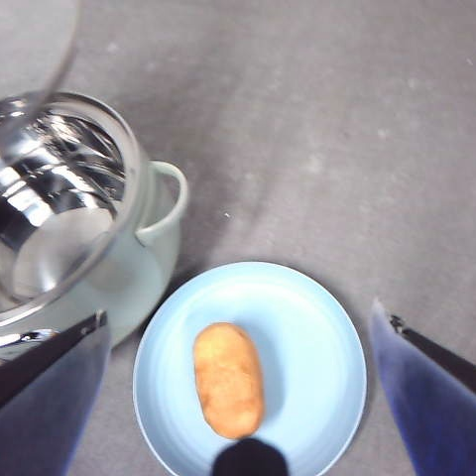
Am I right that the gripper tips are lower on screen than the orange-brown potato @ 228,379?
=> No
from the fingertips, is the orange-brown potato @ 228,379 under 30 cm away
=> Yes
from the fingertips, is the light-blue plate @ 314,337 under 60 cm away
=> Yes
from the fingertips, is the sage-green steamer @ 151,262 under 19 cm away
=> No
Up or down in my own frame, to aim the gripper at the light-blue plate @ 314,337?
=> Down
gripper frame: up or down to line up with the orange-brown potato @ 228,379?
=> Down
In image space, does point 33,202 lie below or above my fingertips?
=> Above
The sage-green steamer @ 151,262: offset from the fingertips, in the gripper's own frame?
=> 8.0 cm to the left / 9.0 cm down / 24.2 cm forward
